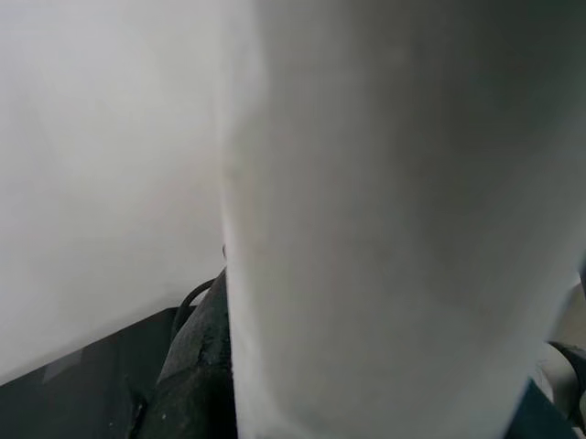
In the comparison between pixel 250,287 and pixel 391,219, the closer to the camera is pixel 391,219.
The range from the camera to the leg at 394,229 is 6.5 centimetres.
Pixel 357,252 appears at a camera distance of 6.7 centimetres.
Pixel 432,48 appears at a camera distance of 6.7 centimetres.
Along the camera's viewing axis, pixel 375,112 is 7.3 centimetres out.
The vector from pixel 250,287 to the leg at 394,229 has a length of 4.1 centimetres.
The actual distance between pixel 334,362 and pixel 352,157 is close to 3.8 centimetres.
The vector from pixel 432,48 to pixel 357,252 has a length of 3.9 centimetres.
